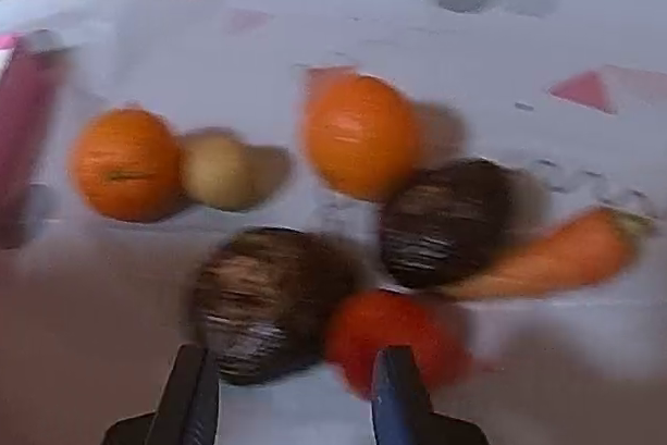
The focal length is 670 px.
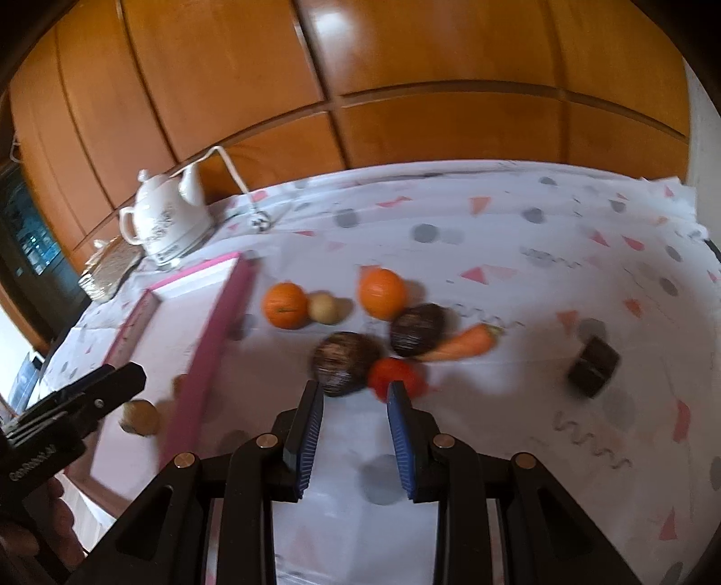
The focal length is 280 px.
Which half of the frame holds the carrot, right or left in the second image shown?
Right

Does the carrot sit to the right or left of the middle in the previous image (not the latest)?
Right

